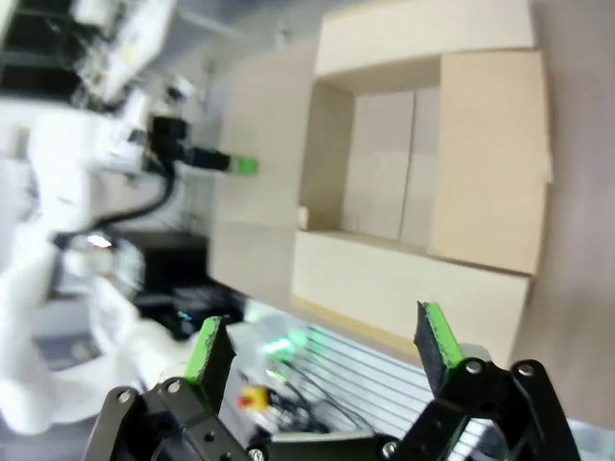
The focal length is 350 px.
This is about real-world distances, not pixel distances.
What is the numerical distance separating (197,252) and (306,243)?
1.43 metres

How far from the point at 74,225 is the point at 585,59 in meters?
0.77

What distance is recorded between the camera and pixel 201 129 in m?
2.68

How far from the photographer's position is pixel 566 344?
1.157ft

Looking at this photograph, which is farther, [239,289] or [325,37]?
[239,289]

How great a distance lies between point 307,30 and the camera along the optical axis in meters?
1.95

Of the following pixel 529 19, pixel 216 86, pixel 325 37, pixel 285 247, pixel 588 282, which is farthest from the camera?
pixel 216 86

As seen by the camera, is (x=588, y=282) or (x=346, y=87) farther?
(x=346, y=87)

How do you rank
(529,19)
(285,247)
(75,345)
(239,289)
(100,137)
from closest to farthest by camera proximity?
(529,19) < (100,137) < (285,247) < (239,289) < (75,345)

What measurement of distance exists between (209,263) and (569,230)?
5.843 feet

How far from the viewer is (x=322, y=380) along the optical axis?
0.82m

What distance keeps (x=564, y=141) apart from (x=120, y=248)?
6.469 ft

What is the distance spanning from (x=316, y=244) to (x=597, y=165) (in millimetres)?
408

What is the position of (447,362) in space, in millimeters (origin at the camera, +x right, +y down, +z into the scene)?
(45, 40, 103)

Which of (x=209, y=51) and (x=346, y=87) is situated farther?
(x=209, y=51)

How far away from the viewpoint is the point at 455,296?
369 millimetres

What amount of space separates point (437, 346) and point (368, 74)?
463 mm

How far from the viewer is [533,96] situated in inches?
11.68

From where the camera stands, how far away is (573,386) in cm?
33.8

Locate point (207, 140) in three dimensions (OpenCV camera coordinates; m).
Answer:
(-0.790, -0.757, 2.603)

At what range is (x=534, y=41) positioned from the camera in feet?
0.94

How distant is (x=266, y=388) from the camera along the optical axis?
926 millimetres

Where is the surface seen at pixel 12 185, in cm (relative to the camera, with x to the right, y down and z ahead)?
(-411.0, -72.1, 361.5)
